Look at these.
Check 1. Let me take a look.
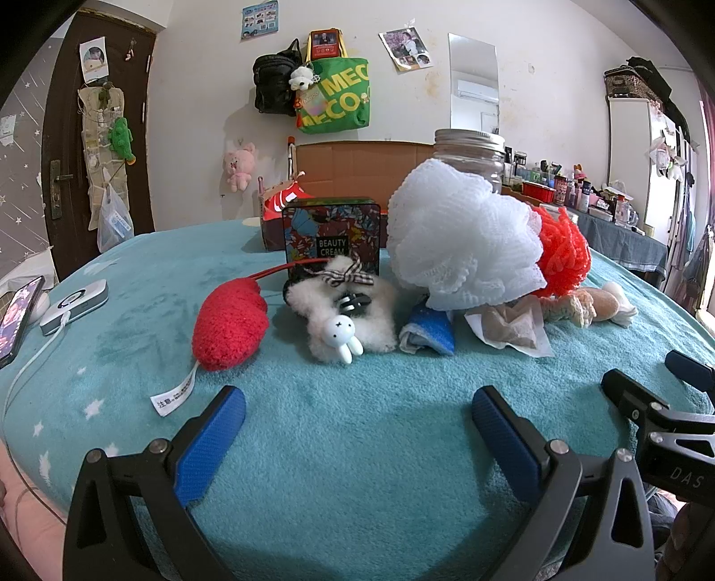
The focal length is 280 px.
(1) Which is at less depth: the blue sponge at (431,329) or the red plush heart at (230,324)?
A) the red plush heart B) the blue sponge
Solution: A)
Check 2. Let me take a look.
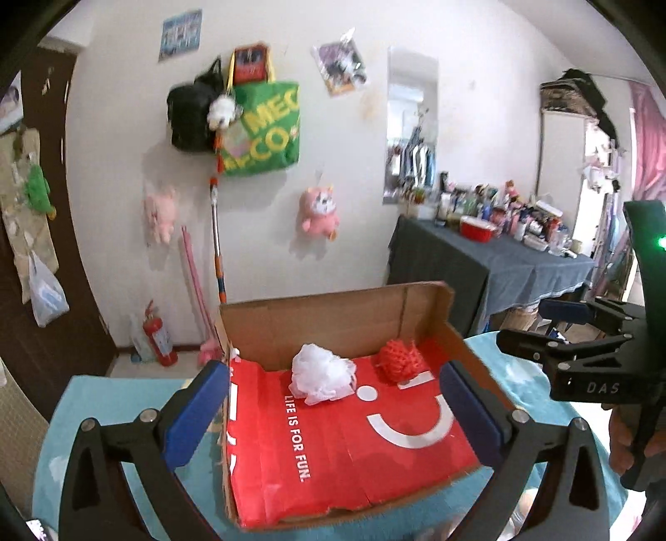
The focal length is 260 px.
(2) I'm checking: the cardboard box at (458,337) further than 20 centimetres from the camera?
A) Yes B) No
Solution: A)
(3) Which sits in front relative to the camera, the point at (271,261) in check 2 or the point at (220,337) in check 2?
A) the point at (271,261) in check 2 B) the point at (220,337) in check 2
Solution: B)
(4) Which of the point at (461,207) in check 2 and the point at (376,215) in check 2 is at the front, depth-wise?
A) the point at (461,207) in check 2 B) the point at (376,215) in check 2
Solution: A)
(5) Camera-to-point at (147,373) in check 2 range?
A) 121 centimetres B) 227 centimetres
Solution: A)
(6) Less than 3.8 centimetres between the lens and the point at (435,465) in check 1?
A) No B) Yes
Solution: A)
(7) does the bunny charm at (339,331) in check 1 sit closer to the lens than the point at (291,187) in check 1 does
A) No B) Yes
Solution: B)
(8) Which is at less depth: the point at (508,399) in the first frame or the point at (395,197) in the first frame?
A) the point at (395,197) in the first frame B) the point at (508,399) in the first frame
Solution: B)
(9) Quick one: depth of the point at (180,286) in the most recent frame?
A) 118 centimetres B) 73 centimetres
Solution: A)
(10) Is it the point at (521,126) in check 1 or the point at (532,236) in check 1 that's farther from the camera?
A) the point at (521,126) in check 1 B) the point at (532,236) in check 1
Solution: A)
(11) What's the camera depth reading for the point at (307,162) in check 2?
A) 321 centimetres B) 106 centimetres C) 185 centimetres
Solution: B)
